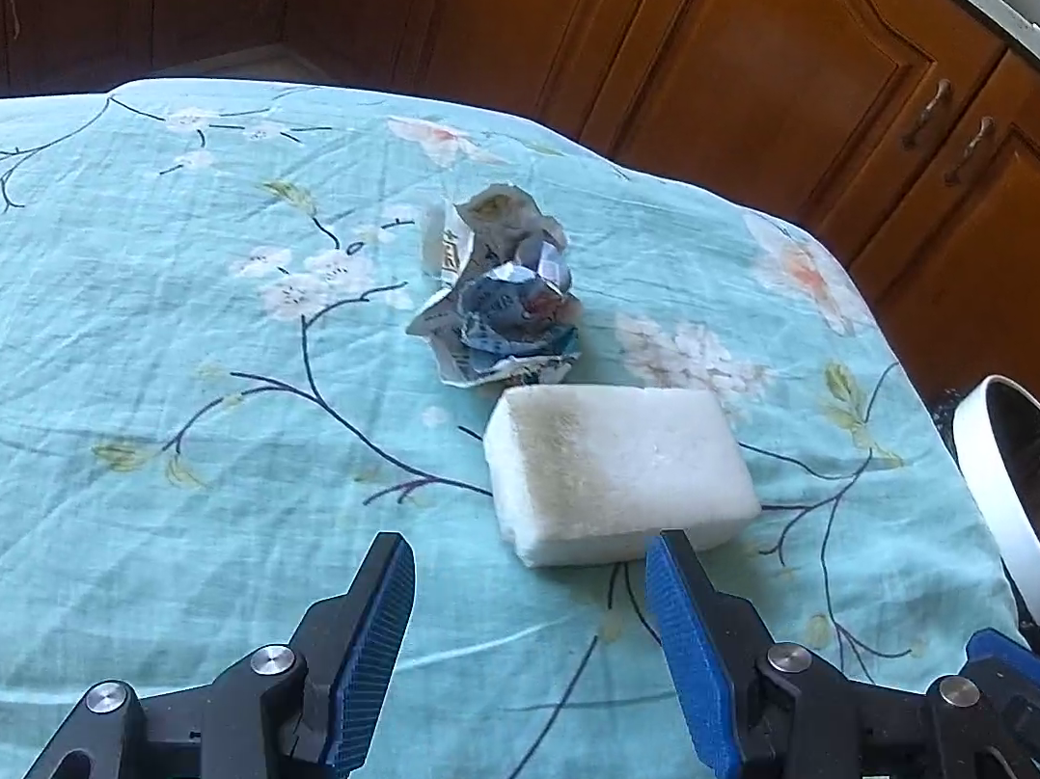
> Before I pick it up, is the white foam block wider than 7 centimeters? Return a boolean.
False
> Estimate the distance between the camera and the white foam block. Use cm. Roughly is fine. Just the number.
18
